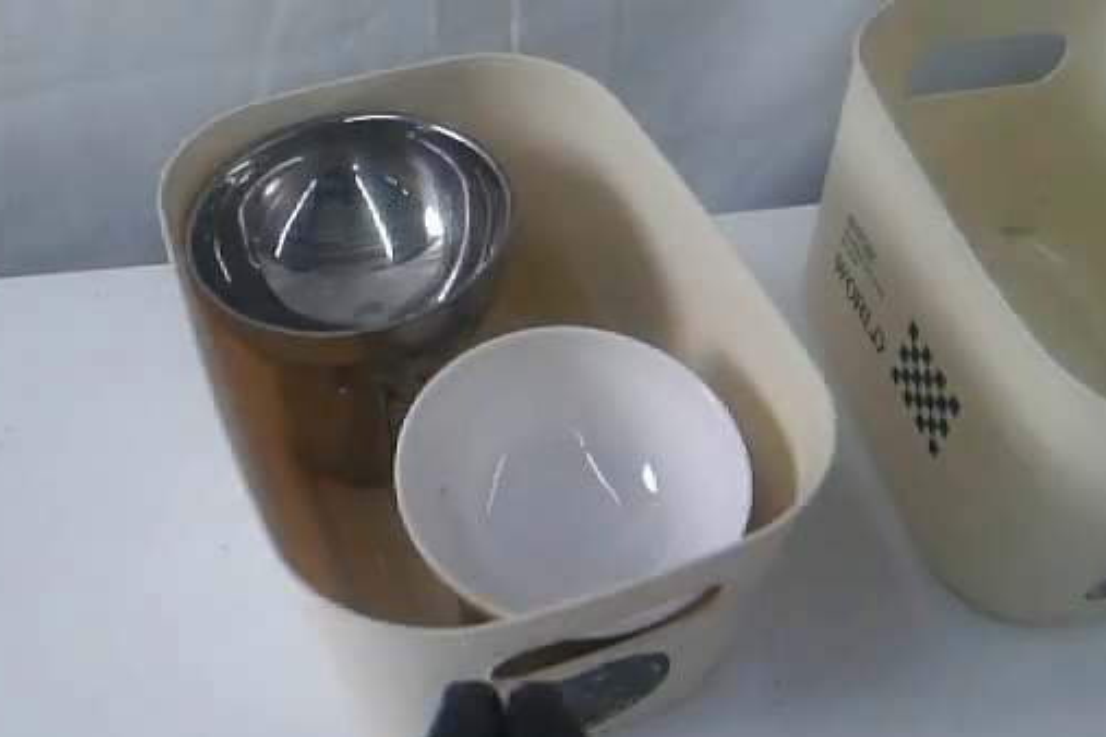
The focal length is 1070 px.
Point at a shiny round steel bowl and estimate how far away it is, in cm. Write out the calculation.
Location: (350, 238)
Opposite edges: (188, 239), (505, 239)
Apparent span = 505 - 188 = 317 px
True span ~ 11.4 cm
Depth = focal length * true span / apparent span = 1070 * 11.4 / 317 = 38.5 cm
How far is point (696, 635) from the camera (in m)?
0.364
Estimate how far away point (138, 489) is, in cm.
49.9
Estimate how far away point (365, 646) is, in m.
0.305
